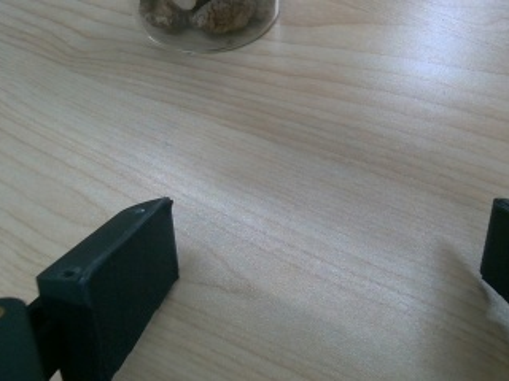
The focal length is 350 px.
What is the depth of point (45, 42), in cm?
14.2
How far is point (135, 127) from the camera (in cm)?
12.2
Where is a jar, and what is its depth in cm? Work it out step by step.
Pixel: (191, 26)
Edges: (143, 26), (271, 26)
Size in the image = 271 − 143 = 128 px
Real size ≈ 5.2 cm
Distance = focal length × real size ÷ size in the image = 350 × 5.2 ÷ 128 = 14.2 cm
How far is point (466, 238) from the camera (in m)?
0.11
